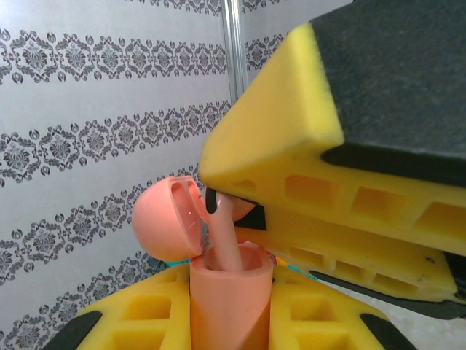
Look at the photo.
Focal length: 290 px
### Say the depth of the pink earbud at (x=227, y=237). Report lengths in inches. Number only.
2.7

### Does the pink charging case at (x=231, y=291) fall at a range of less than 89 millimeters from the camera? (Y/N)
Y

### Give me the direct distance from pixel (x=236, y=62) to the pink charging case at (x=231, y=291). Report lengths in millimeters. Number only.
734

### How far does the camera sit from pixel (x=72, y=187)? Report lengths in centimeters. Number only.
46.8

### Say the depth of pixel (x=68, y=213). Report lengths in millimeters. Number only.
466

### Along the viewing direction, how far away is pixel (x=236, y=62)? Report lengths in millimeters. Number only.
726

